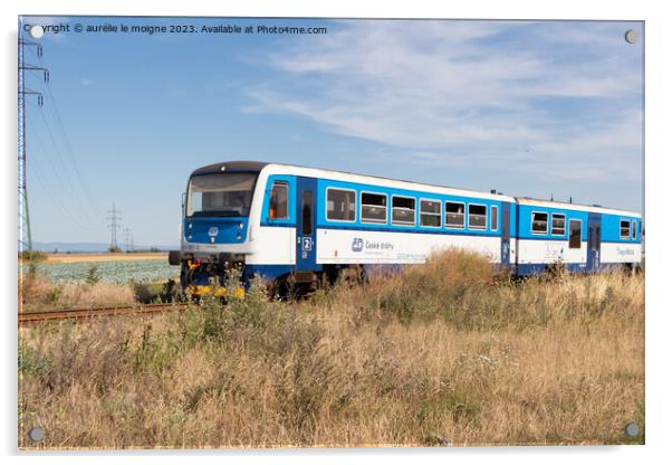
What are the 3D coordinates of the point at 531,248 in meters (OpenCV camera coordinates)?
(5.34, 0.44, 17.69)

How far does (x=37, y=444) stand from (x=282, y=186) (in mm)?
7629

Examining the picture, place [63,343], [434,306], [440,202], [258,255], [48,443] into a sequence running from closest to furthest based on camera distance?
[48,443]
[63,343]
[434,306]
[258,255]
[440,202]

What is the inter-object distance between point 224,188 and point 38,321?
18.8 feet

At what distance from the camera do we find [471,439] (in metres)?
4.87

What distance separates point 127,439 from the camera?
15.6 feet

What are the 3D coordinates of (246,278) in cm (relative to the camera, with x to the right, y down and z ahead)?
(-153, 79, 1103)

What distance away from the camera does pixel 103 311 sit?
8.34 meters

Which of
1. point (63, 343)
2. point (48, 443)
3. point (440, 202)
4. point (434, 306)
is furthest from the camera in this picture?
point (440, 202)

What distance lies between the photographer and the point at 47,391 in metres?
5.15

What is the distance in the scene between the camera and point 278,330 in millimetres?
6477

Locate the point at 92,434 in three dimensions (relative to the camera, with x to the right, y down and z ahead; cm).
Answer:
(-177, 146, 472)

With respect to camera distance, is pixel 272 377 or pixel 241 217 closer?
pixel 272 377

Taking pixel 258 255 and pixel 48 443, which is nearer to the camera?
pixel 48 443

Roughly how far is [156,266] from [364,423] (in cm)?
1103

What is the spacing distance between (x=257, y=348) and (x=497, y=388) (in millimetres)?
2261

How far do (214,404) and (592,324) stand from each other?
5206 mm

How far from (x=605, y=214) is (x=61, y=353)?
17596mm

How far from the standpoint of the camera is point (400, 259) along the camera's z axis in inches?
530

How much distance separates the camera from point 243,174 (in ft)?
38.4

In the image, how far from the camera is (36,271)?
6.23 m

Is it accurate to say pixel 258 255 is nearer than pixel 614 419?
No

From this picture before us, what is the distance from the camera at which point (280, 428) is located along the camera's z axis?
4852mm
